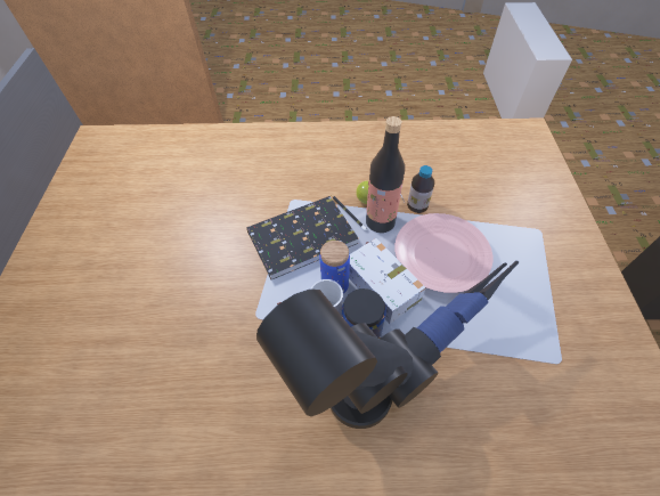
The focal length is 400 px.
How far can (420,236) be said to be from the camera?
978 millimetres

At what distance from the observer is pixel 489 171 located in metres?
1.117

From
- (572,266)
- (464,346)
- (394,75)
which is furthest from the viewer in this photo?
(394,75)

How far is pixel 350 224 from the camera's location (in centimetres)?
101.3

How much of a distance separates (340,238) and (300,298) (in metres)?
0.531

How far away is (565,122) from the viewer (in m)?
2.331

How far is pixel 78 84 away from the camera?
2.061 m

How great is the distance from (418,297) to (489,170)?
498 mm

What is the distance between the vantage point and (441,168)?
1.128 m

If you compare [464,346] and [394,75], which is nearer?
[464,346]

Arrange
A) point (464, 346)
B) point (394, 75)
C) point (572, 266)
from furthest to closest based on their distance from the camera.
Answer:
point (394, 75) > point (572, 266) > point (464, 346)

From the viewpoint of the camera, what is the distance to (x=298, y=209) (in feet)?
3.340

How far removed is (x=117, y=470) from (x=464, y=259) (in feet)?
2.680

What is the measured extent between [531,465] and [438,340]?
0.893ft

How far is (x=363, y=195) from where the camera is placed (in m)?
1.016

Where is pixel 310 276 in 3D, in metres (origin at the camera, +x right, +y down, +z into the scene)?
(-0.045, 0.066, 0.924)

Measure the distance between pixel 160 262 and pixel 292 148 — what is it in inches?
19.51

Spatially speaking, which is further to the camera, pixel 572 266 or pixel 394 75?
pixel 394 75

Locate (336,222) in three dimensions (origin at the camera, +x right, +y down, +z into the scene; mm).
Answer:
(17, -62, 990)

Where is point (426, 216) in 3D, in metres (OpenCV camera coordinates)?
(0.242, -0.079, 0.993)

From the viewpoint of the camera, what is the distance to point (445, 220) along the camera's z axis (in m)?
0.991

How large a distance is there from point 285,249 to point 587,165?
1.942 metres
